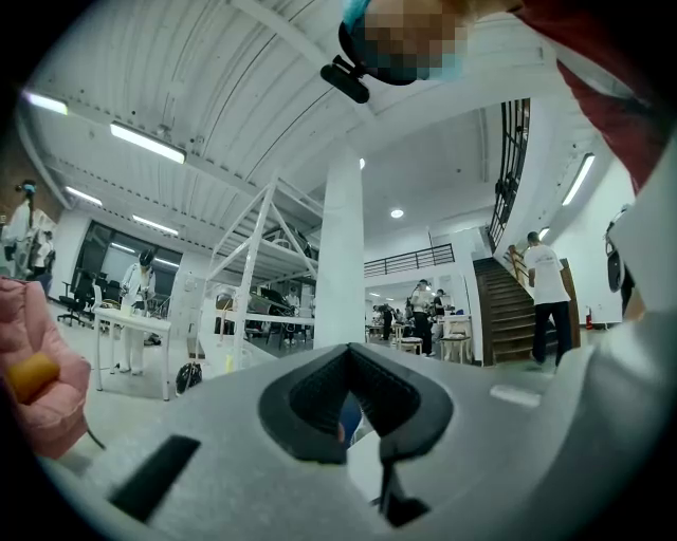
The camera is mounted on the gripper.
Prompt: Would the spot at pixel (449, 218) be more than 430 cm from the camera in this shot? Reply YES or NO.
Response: NO.

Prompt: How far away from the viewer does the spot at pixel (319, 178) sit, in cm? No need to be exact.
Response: 208

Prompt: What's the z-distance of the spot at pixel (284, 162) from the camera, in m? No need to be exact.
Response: 1.90

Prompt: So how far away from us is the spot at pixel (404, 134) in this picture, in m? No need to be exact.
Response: 1.47

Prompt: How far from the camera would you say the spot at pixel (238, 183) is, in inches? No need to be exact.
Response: 79

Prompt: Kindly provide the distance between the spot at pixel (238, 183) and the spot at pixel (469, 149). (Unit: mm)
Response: 3391

